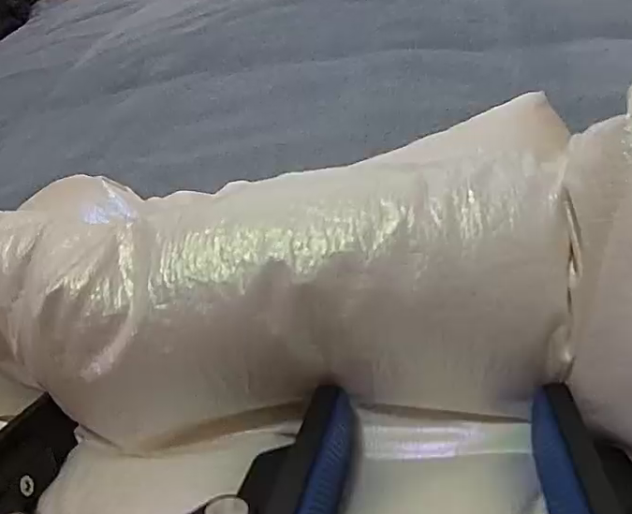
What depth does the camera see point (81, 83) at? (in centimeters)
roughly 51.7 centimeters
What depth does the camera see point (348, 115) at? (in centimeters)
roughly 31.6 centimeters
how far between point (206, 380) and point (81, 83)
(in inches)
roughly 19.2 inches
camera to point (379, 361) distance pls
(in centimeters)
roughly 11.5 centimeters
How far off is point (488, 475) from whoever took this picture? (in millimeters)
roughly 98 millimeters
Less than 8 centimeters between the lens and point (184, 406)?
no
